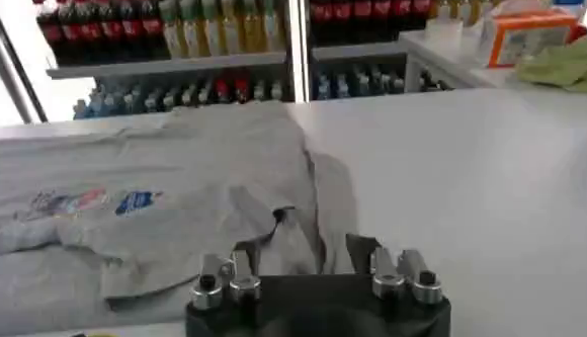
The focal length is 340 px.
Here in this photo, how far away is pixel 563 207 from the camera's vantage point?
0.30 metres

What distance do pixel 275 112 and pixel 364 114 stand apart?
13.7 centimetres

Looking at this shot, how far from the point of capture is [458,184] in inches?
13.33

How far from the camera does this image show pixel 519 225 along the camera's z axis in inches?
11.08

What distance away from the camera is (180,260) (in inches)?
10.60

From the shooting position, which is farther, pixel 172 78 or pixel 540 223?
pixel 172 78

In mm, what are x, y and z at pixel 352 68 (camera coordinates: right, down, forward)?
(248, -419, 1410)

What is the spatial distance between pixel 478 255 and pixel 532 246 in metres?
0.05

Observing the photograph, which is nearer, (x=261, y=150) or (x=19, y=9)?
(x=261, y=150)

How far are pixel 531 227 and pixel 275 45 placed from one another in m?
1.10

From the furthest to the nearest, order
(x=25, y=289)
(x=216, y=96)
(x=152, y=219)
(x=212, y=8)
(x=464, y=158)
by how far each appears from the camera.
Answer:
(x=216, y=96) > (x=212, y=8) > (x=464, y=158) > (x=152, y=219) > (x=25, y=289)

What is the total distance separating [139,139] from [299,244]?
31.9 centimetres

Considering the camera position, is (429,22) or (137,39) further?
(137,39)

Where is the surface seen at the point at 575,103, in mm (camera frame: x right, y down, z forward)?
(429, -99, 501)

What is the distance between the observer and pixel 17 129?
0.56m

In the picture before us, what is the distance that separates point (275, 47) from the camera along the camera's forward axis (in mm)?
1232

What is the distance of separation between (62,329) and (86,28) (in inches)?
50.37

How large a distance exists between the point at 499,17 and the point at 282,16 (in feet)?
2.40

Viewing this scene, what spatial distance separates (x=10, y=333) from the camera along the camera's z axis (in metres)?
0.22

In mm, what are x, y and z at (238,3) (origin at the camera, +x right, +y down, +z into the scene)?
(-196, -583, 1198)

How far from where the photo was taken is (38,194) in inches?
14.58

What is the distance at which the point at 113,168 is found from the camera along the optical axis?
413mm

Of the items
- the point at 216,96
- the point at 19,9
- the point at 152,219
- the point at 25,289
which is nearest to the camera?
the point at 25,289
